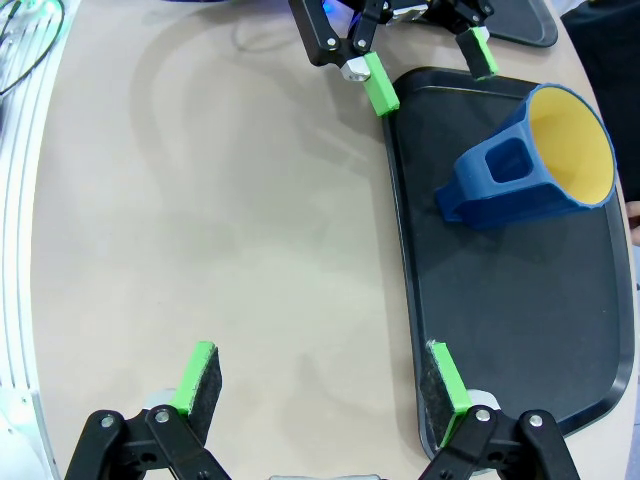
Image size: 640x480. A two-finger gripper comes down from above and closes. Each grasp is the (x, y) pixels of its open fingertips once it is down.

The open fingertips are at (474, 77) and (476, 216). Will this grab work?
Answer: No

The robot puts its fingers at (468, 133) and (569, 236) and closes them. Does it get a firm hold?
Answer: Yes

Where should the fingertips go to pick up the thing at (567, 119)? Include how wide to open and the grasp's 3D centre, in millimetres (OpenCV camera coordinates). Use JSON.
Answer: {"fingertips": [[507, 97], [586, 214]], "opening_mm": 89, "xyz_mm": [142, -57, 188]}

